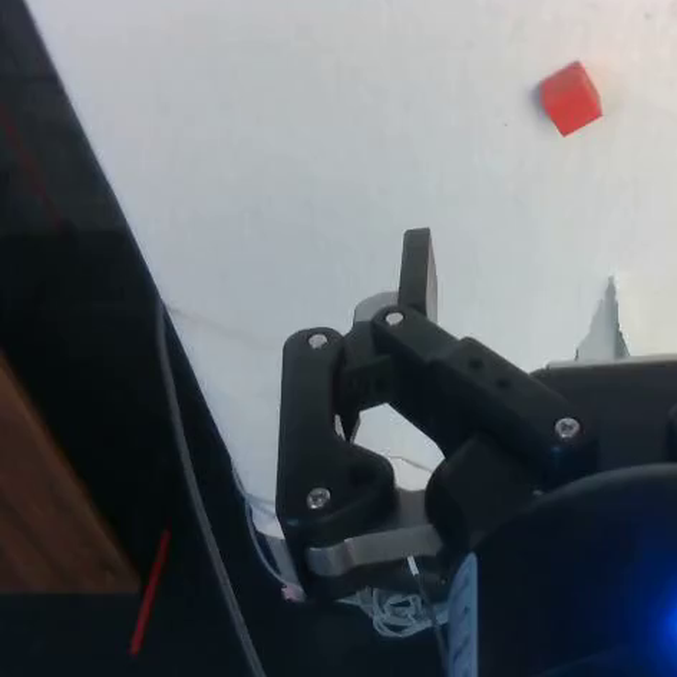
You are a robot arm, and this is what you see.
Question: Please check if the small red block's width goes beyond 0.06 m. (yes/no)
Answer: No

